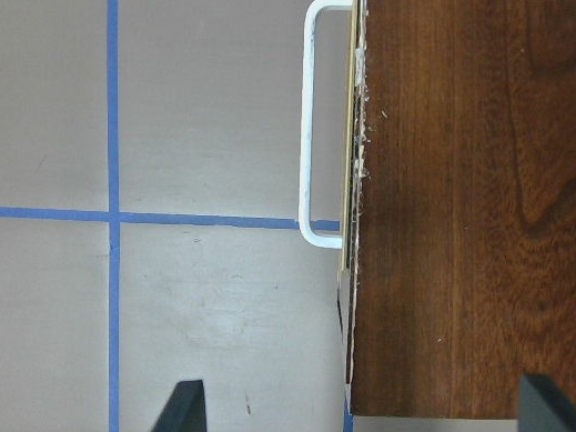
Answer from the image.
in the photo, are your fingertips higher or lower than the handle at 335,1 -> The fingertips are lower in the photo.
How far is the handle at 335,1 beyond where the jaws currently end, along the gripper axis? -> Roughly 19.3 centimeters ahead of the tips.
